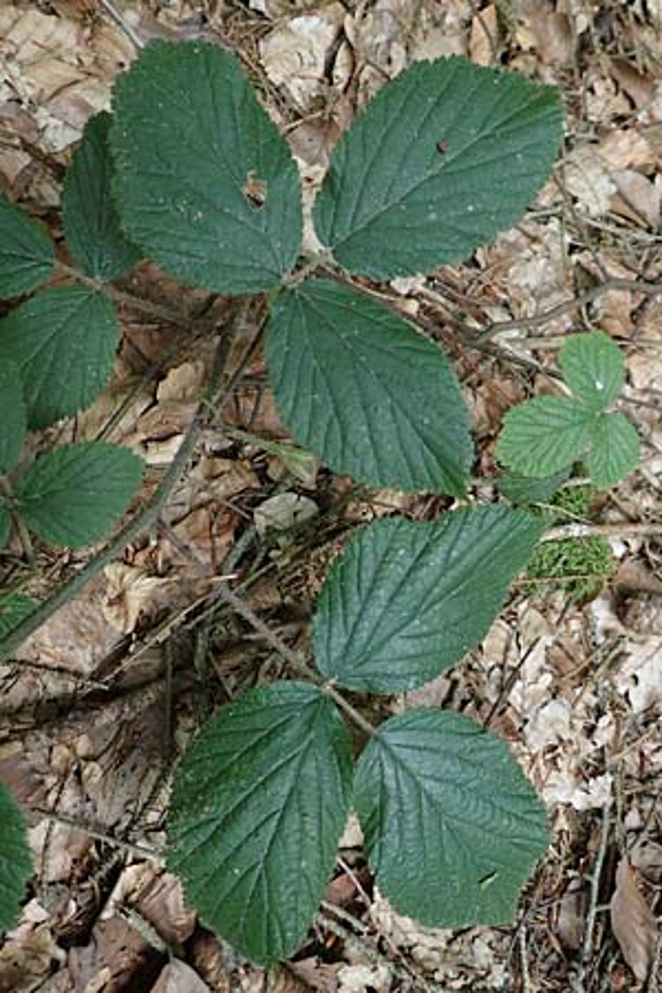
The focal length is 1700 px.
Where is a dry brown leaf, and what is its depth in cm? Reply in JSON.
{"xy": [166, 905], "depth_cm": 46.8}
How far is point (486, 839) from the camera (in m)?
0.399
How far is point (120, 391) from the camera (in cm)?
48.3
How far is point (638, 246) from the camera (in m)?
0.571
